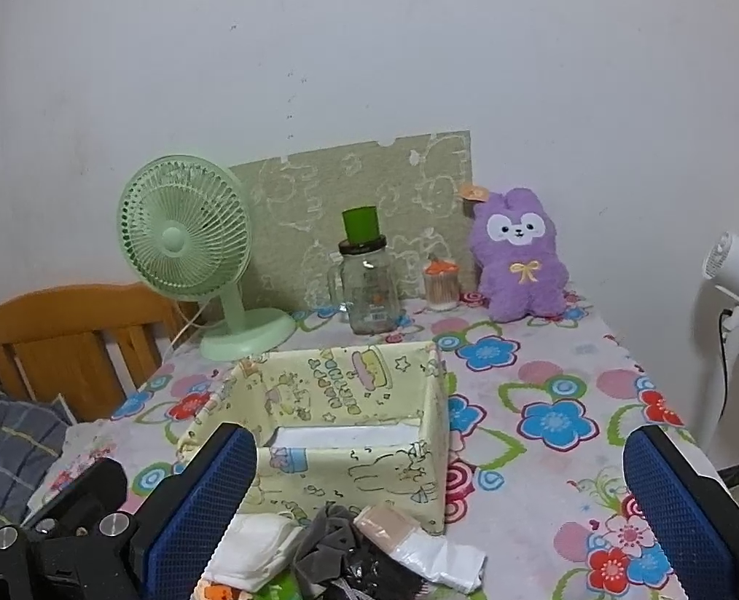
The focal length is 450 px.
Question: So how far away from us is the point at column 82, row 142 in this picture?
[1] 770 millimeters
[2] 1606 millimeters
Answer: 1

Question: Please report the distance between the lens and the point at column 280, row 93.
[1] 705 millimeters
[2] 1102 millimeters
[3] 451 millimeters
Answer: 1

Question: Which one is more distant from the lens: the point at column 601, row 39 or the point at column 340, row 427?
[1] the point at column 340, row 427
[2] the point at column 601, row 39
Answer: 2

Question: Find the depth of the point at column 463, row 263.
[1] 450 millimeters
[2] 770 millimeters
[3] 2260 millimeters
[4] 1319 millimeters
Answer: 2

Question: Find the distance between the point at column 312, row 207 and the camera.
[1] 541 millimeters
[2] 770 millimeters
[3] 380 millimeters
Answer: 2

